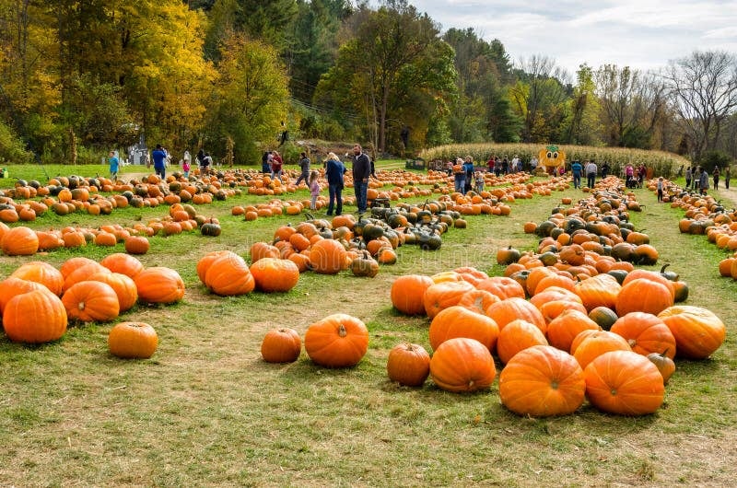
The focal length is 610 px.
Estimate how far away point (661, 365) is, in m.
4.973
